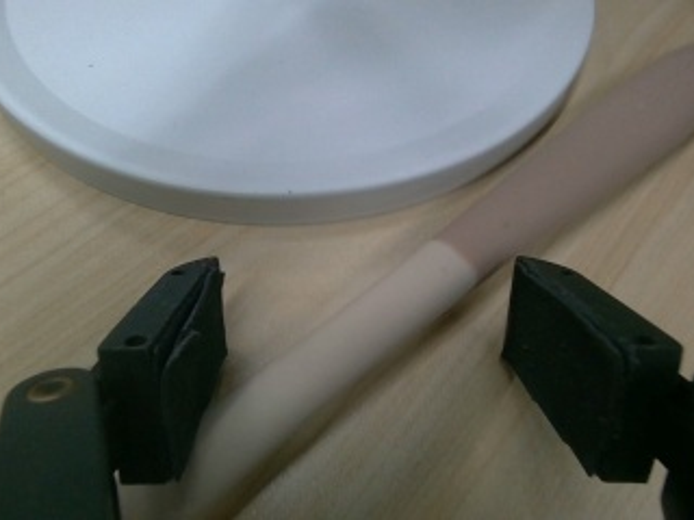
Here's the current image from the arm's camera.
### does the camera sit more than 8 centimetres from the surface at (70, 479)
no

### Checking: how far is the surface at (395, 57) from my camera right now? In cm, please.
I'd say 14.0 centimetres.

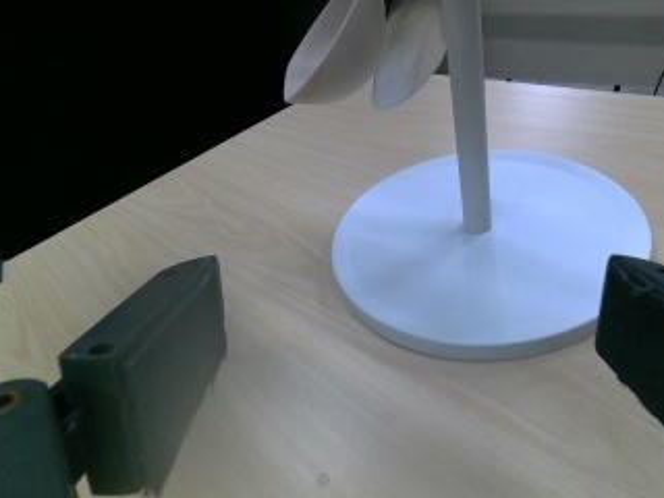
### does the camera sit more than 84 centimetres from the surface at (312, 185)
no

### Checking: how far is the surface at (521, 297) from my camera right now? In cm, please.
I'd say 24.7 centimetres.

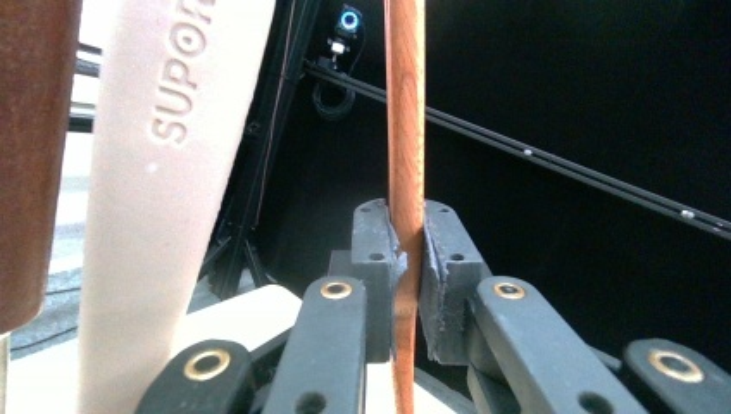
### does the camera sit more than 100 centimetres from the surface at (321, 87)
yes

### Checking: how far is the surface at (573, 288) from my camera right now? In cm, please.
I'd say 105.6 centimetres.

